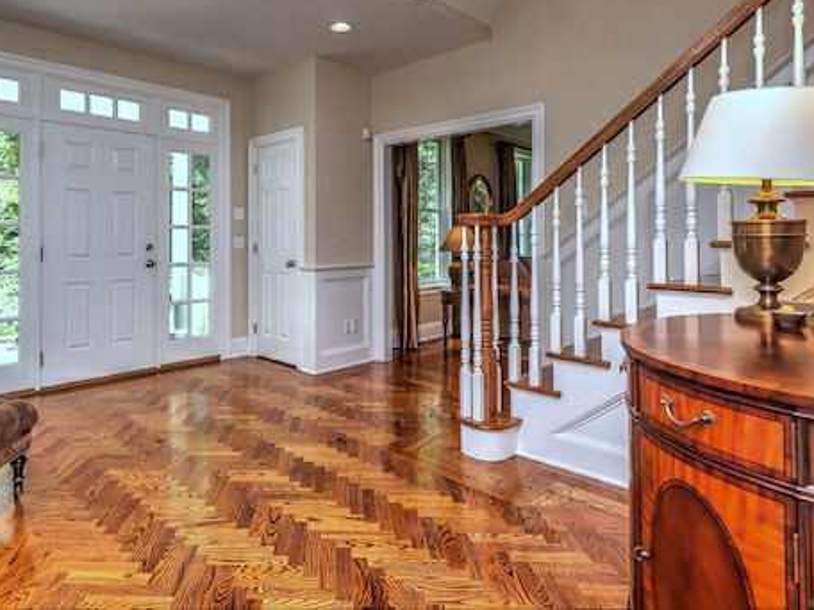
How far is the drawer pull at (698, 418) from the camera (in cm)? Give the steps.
Edges: (659, 402), (715, 423)
Physical size ~ 10.4 cm
Apparent size = sqrt((715 - 659)**2 + (423 - 402)**2) = 60 px
Focal length ~ 550 px
Depth = focal length * physical size / apparent size = 550 * 10.4 / 60 = 95.3 cm
